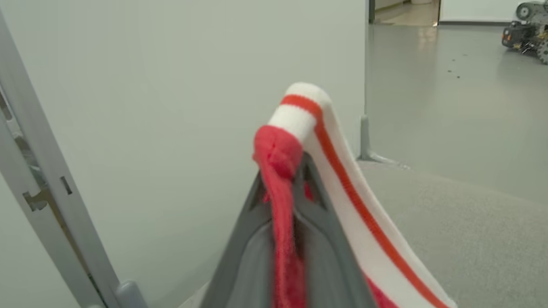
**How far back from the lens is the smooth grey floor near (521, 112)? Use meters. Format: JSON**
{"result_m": 1.709}

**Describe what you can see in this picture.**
Gripper fingers are holding up a red and white piece of fabric with an orange-red stripe in front of a pale panel, with a grey floor and a dark wheeled machine in the background at the upper right.

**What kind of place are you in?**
An indoor room with a smooth grey floor and pale partition panels.

